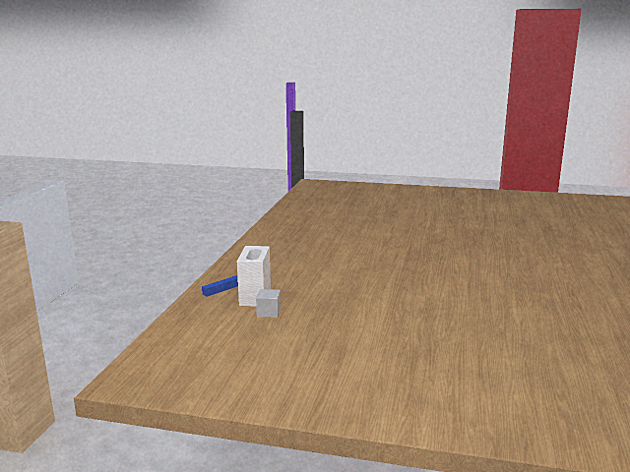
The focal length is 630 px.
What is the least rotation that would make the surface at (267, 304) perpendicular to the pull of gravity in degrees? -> 90 deg
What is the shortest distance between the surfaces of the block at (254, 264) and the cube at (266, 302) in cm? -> 0.5 centimetres
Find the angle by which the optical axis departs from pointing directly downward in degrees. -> 71 deg
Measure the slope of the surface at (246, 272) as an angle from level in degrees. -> 90 deg
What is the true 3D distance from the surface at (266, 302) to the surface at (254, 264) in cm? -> 6.6 centimetres
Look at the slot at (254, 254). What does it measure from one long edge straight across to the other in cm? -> 2.1 centimetres
